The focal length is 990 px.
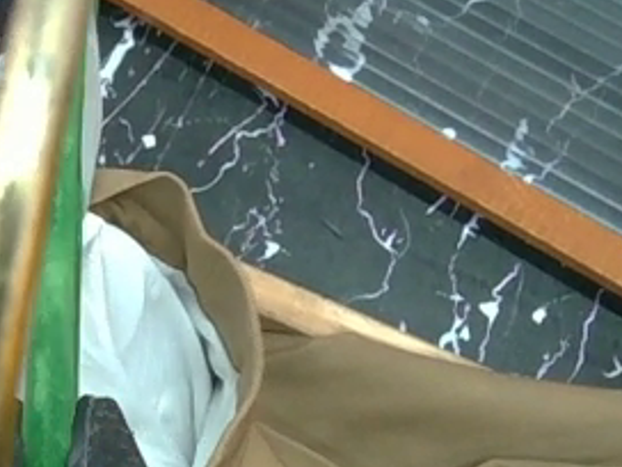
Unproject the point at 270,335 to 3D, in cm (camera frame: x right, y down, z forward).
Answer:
(-1.7, 4.1, 40.2)

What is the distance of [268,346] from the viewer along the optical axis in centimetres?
39.3

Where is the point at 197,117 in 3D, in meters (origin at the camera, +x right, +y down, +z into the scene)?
(-0.054, -0.054, 0.466)

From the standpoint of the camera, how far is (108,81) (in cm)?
46.7

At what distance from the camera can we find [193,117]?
46.6 cm

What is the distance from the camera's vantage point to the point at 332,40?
1.587 feet

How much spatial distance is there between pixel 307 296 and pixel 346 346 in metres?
0.026

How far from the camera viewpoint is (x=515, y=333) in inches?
17.74

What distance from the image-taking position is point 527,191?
44.9cm

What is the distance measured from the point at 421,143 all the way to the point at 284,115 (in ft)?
0.211

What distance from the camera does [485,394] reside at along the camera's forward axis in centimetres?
37.2

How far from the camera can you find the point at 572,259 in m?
0.446

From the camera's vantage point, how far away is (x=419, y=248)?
458 mm

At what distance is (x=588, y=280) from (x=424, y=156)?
0.089 meters

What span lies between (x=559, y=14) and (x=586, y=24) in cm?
1.3

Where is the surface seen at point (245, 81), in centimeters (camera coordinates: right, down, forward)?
(-3.3, -7.1, 47.4)
